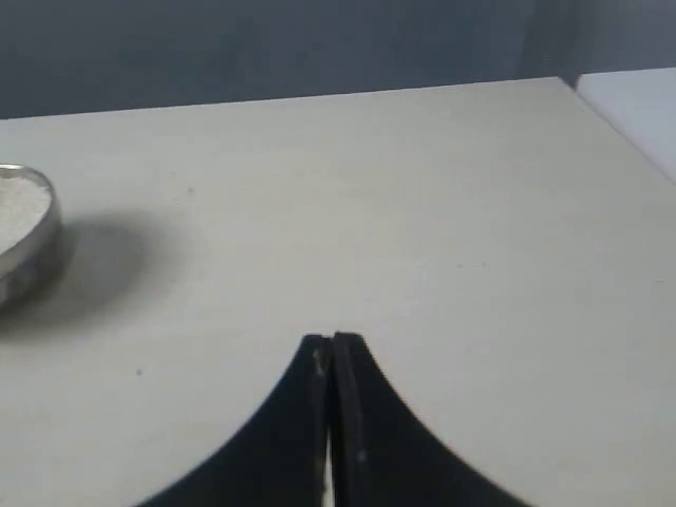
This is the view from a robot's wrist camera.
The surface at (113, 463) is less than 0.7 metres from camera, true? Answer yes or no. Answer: yes
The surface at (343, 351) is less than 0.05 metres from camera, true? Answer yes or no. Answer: no
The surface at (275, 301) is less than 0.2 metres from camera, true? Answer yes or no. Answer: no
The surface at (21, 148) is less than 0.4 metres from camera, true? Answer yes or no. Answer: no
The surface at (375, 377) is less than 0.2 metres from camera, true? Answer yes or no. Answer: yes
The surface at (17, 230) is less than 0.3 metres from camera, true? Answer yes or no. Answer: no
